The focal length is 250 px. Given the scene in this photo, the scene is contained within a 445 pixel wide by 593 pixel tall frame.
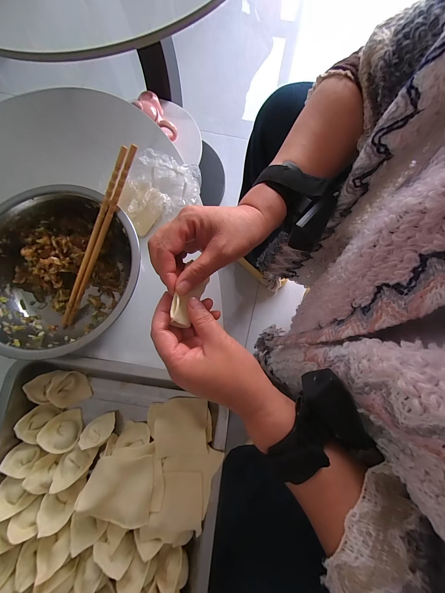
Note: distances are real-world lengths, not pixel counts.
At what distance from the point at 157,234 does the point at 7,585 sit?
15.03 inches

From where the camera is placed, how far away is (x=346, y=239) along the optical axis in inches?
14.22

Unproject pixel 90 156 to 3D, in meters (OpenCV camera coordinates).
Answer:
(-0.285, -0.303, 0.541)

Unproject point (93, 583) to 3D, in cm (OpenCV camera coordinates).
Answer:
(-12.8, 28.6, 24.9)

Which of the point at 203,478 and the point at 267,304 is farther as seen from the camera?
the point at 267,304

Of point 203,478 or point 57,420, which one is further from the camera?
point 57,420

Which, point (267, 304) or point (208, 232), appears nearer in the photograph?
point (208, 232)

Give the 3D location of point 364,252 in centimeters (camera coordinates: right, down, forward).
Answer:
(11.8, -3.6, 20.7)

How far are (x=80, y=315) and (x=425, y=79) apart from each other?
1.372ft

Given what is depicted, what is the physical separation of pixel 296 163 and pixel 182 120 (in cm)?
50.1

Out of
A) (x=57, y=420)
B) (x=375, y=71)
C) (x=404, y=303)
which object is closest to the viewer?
(x=404, y=303)

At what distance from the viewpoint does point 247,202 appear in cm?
25.5

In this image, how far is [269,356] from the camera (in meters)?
0.459

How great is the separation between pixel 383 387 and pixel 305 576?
0.237 m

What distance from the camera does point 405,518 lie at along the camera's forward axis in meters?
0.194

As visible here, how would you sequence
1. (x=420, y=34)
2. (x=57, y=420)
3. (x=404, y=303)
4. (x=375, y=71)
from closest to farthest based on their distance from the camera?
(x=404, y=303)
(x=420, y=34)
(x=375, y=71)
(x=57, y=420)

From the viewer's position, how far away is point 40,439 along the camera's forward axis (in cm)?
27.2

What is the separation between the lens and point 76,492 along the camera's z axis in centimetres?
28.2

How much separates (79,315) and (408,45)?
0.443 metres

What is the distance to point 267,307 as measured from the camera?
0.738 m

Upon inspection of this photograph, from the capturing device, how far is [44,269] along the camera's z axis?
323 millimetres

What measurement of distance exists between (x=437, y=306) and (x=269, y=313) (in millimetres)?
582

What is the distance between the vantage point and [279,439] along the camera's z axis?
202 mm
